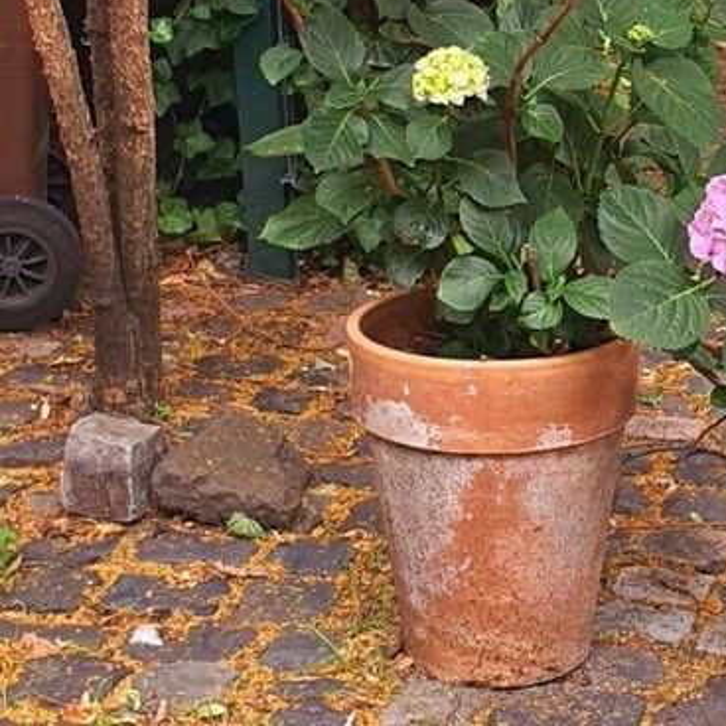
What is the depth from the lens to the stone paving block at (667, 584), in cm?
387.1
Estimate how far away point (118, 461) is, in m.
4.090
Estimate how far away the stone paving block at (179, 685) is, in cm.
355.3
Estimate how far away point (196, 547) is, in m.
4.000
